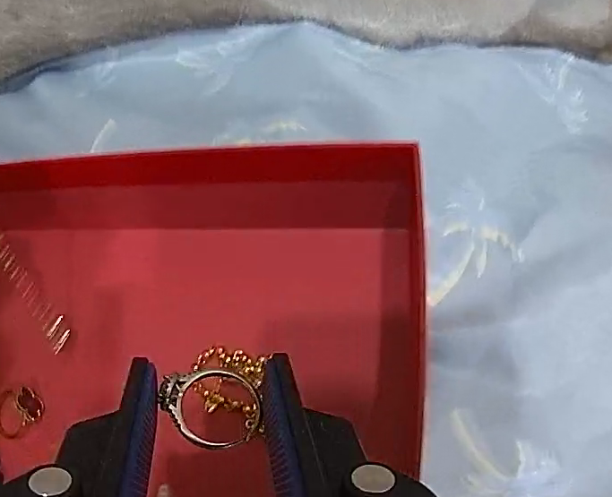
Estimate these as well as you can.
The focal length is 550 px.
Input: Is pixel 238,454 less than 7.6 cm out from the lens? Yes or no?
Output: No
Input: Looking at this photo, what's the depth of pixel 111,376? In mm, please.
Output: 199
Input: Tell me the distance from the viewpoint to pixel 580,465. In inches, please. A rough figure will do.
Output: 7
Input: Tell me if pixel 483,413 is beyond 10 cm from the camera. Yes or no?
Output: Yes
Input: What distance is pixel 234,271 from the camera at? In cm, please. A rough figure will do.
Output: 22
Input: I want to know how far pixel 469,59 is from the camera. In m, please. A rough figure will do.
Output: 0.26
